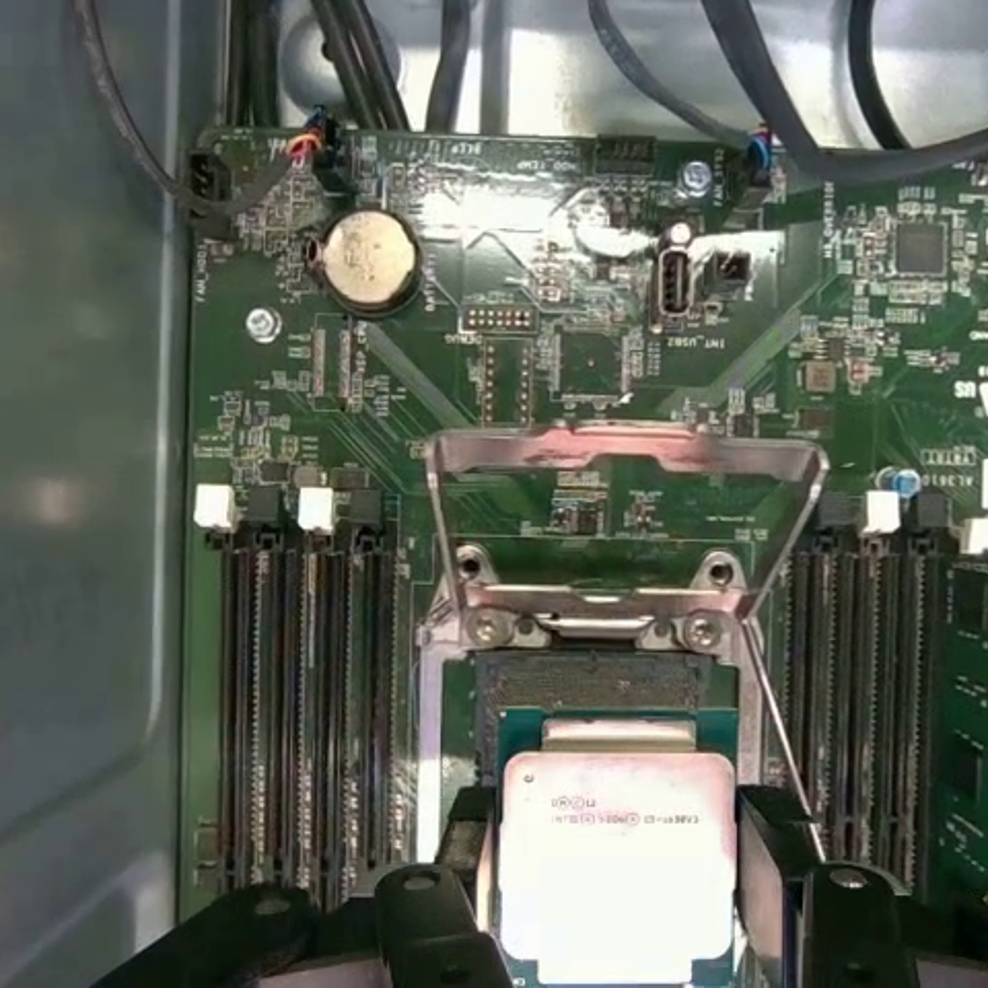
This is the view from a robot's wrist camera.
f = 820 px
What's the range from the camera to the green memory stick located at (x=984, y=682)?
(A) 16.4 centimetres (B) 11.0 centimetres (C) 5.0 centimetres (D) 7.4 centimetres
(A)
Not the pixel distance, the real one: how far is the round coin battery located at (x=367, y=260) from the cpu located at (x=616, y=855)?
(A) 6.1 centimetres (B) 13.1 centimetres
(B)
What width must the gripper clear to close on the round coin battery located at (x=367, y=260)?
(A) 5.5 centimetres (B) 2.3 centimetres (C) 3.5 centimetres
(B)
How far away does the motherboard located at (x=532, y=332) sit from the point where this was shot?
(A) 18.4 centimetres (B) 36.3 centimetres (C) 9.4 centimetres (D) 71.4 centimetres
(A)
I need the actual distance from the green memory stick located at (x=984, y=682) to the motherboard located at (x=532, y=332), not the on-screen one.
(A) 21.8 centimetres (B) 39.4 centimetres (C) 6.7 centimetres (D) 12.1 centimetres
(D)
